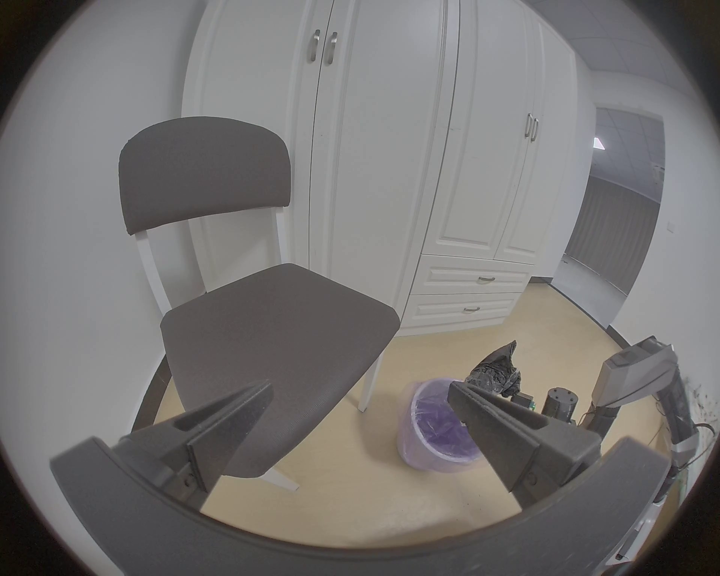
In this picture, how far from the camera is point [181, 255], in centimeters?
68.2cm
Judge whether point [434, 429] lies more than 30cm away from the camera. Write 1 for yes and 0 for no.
1
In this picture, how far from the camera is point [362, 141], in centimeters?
46.1cm
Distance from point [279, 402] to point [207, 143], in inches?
18.3in
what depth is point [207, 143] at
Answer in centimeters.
25.9cm
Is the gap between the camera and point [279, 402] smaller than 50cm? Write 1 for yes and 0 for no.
1
